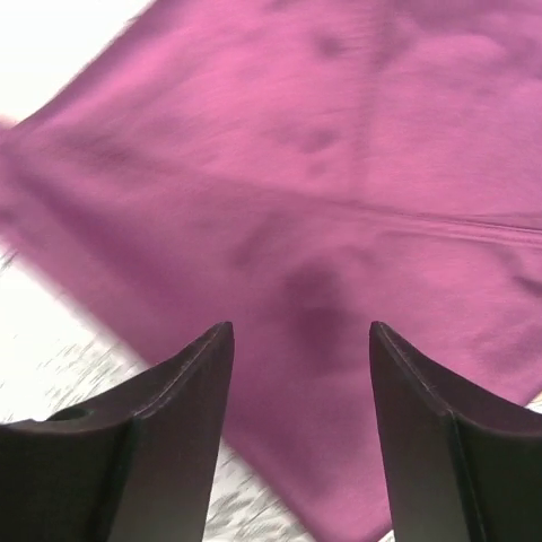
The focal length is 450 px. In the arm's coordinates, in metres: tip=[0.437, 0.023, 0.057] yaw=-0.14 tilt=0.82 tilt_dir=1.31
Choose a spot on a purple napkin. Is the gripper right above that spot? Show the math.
Purple napkin: at (302, 172)
Spot straight below the gripper: (288, 315)
Gap right in the image ≈ 0.006 m
Gap up in the image ≈ 0.060 m
Image right, in the arm's axes = (cos(yaw), sin(yaw)) = (cos(-0.14), sin(-0.14)) = (0.990, -0.140)
Image up, in the arm's axes = (-sin(yaw), cos(yaw)) = (0.140, 0.990)
Move = gap right · image right + gap up · image up = 0.006 · (0.990, -0.140) + 0.060 · (0.140, 0.990) = (0.014, 0.059) m
New position = tip + move = (0.437, 0.023) + (0.014, 0.059) = (0.451, 0.082) m
Distance to move = √(0.014² + 0.059²) = 0.061 m
Lined up (within 0.02 m)? 0.061 ≥ 0.02, so no
